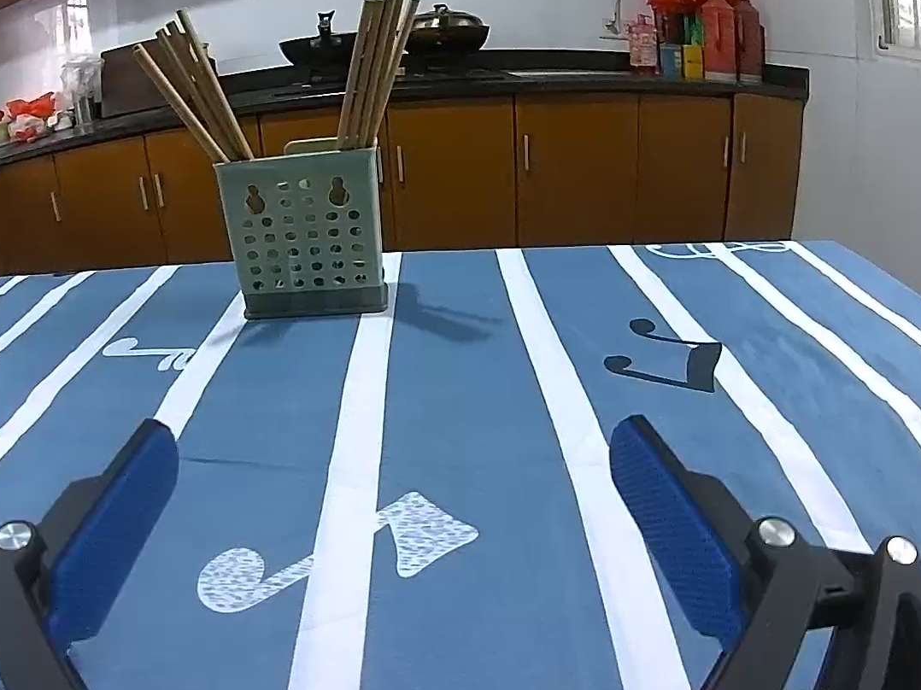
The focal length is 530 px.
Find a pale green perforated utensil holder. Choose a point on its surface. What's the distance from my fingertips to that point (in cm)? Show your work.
Where the fingertips would meet: pixel (400, 423), depth ~ 12.9 cm
Pale green perforated utensil holder: pixel (304, 229), depth ~ 42.6 cm
Ahead = object depth - fingertip depth = 42.6 - 12.9 = 29.7 cm
Right of the fingertips ~ -7.6 cm
Down from the fingertips ~ -7.7 cm
Total distance = sqrt(ahead**2 + right**2 + down**2) = sqrt(29.7**2 + (-7.6)**2 + (-7.7)**2) = 31.6 cm
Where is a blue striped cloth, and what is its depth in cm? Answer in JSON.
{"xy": [395, 583], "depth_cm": 20.6}
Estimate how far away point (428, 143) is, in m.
1.51
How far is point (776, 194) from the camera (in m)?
1.57
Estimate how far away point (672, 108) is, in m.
1.47
